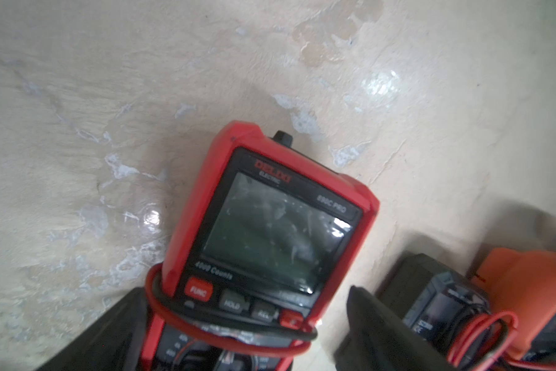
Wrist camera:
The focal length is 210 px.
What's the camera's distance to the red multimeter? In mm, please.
86
